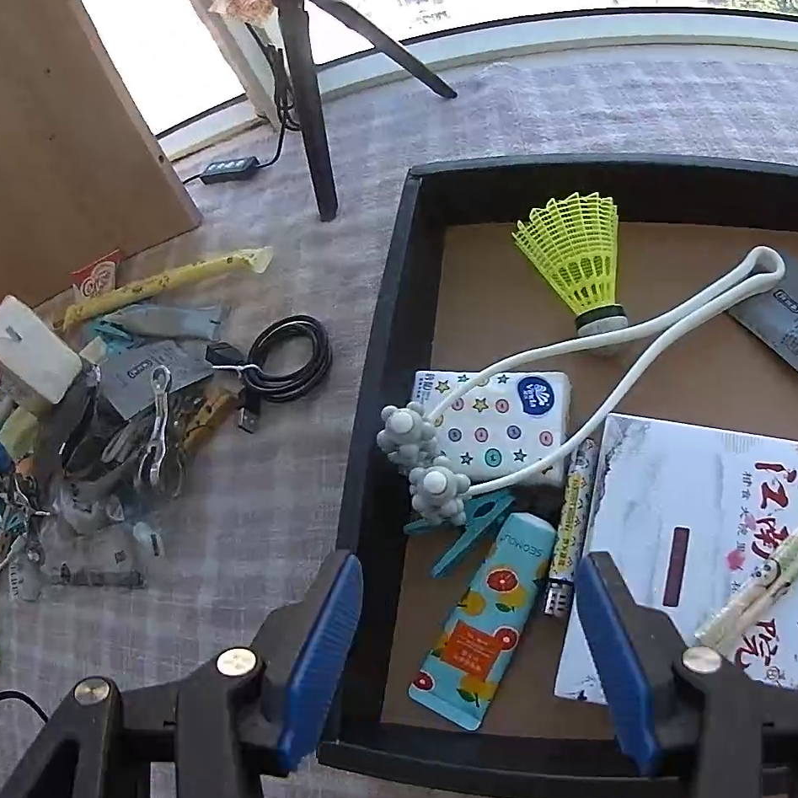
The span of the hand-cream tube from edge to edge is three centimetres.
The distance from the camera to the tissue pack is twenty-three centimetres.
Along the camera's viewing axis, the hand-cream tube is twenty-two centimetres out.
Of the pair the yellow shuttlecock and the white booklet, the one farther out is the yellow shuttlecock.
